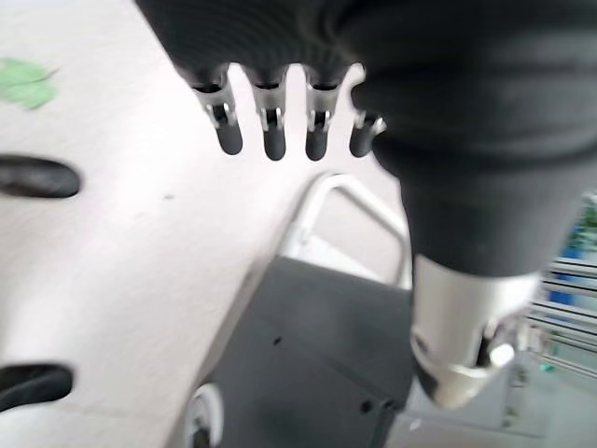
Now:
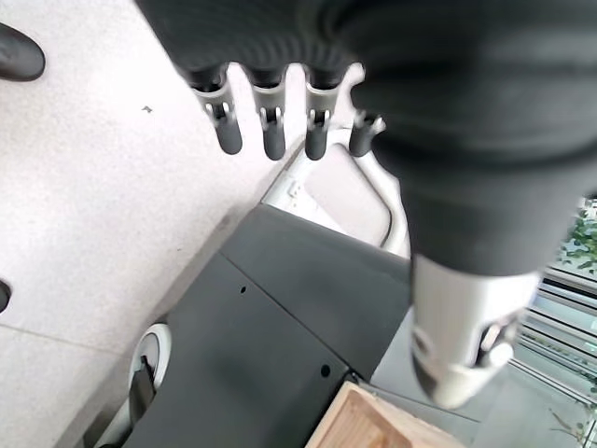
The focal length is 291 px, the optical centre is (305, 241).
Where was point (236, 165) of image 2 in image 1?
[250, 225]
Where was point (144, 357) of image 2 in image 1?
[196, 420]
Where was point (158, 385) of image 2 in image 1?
[214, 444]
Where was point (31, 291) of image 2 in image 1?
[90, 374]
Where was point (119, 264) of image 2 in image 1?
[163, 335]
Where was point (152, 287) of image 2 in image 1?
[193, 351]
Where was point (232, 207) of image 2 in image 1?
[252, 263]
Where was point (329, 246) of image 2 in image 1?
[347, 288]
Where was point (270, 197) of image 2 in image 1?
[284, 248]
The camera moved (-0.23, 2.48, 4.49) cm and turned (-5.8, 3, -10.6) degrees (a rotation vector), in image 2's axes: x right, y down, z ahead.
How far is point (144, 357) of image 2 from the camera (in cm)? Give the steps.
Match in image 1: (196, 420)
Lens distortion: small
Corrected for the turn = (196, 420) rotated by (5.8, -3, 10.6) degrees = (157, 362)
Shift in x = 157 - 144 = 13 px
Pixels from centre = 157 - 305 = -148 px
Depth = (focal length * move right - pixels from centre * move ahead) / shift = (291 * (-0.23) - (-148) * 4.49) / 13 = (-66.93 - (-664.52)) / 13 = 597.59 / 13 = 46.0 cm
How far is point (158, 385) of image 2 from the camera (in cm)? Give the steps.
Match in image 1: (214, 444)
Lens distortion: small
Corrected for the turn = (214, 444) rotated by (5.8, -3, 10.6) degrees = (171, 386)
Shift in x = 171 - 158 = 13 px
Pixels from centre = 171 - 305 = -134 px
Depth = (focal length * move right - pixels from centre * move ahead) / shift = (291 * (-0.23) - (-134) * 4.49) / 13 = (-66.93 - (-601.66)) / 13 = 534.73 / 13 = 41.1 cm
